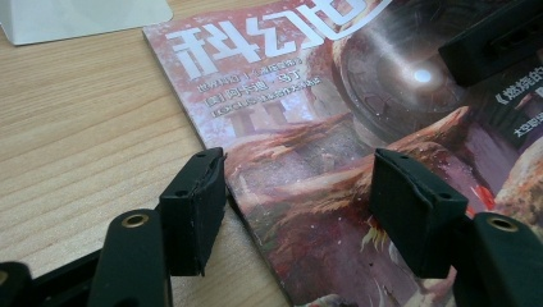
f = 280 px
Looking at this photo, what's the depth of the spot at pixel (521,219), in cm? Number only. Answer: 11
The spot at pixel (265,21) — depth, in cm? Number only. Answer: 17
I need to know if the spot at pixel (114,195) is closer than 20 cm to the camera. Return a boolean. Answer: True
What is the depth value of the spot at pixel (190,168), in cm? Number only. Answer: 8
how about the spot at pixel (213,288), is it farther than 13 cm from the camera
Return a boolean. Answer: False
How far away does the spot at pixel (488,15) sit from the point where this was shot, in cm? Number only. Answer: 13
